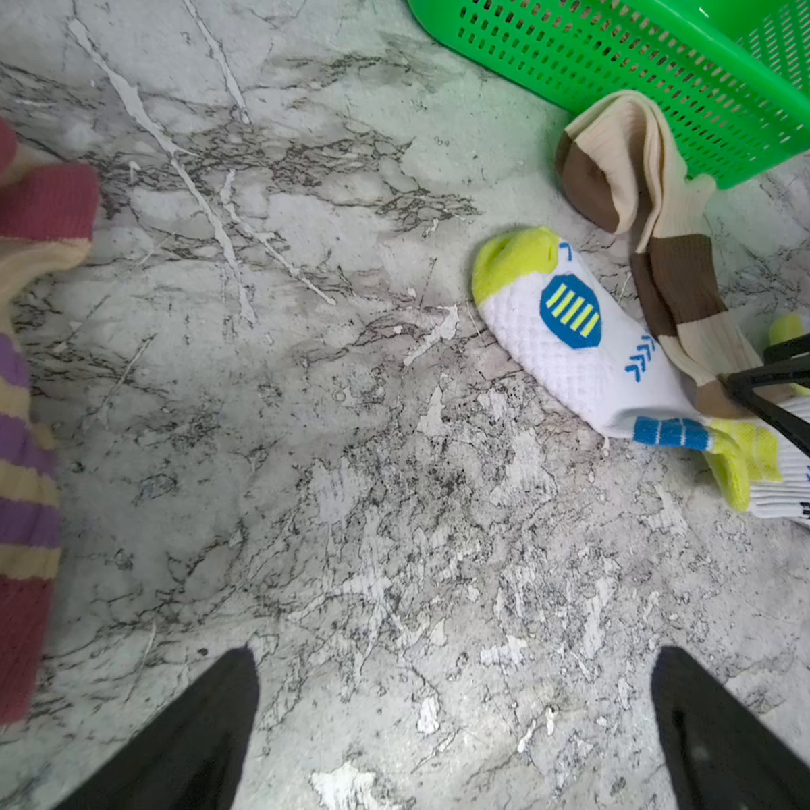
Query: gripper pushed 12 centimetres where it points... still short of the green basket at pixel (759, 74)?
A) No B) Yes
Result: B
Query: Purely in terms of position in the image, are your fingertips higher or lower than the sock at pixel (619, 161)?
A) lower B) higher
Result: A
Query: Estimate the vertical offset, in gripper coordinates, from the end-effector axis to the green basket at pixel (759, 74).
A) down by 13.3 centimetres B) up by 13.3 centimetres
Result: B
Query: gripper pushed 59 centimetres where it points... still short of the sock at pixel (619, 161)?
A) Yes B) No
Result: B
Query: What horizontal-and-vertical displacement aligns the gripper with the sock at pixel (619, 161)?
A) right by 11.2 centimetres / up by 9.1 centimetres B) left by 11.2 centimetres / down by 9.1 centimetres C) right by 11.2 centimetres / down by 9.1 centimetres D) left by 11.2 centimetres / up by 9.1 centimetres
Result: A
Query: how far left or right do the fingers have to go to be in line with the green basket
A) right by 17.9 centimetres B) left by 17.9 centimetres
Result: A
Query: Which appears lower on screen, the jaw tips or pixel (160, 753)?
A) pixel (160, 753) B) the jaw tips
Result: A
